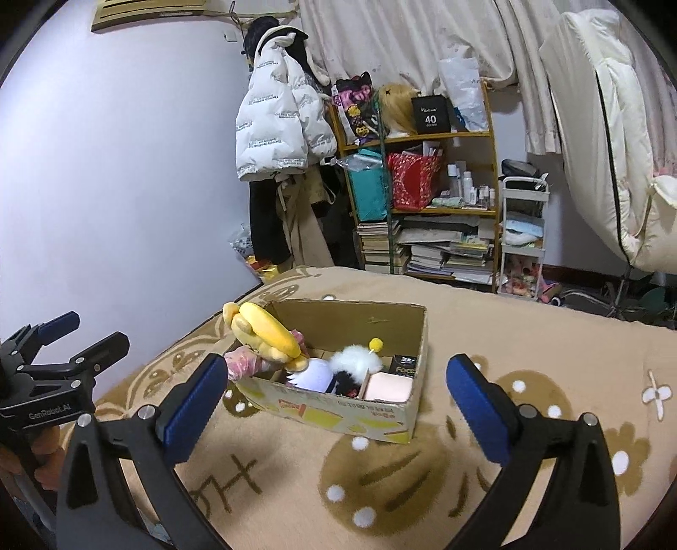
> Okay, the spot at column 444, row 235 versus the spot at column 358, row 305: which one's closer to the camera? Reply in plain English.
The spot at column 358, row 305, by the look of it.
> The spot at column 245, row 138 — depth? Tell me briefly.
893mm, roughly.
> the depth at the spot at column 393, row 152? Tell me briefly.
The spot at column 393, row 152 sits about 1022mm away.
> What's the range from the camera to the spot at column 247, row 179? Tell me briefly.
965mm, roughly.
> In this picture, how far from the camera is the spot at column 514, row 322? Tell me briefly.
I'd say 388mm.
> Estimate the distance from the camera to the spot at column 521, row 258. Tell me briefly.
1034mm or so.
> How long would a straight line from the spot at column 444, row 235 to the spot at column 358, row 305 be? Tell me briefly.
They're about 901mm apart.
